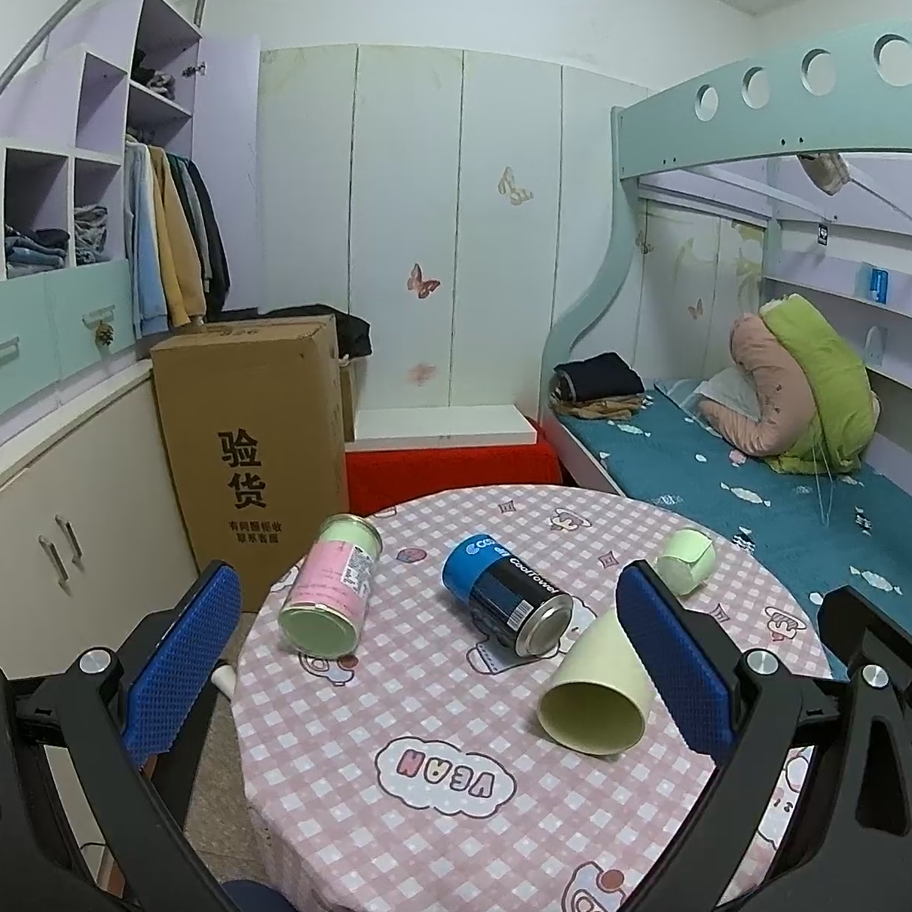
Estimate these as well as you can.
Length of the straight line joining the pale yellow cup at (596,704) and the pink can at (323,609)?
about 22.4 centimeters
What's the grasp width for the pink can at (323,609)?
about 6.2 centimeters
Compute the depth of the cardboard box at (248,395) in camera coordinates.
about 105.4 centimeters
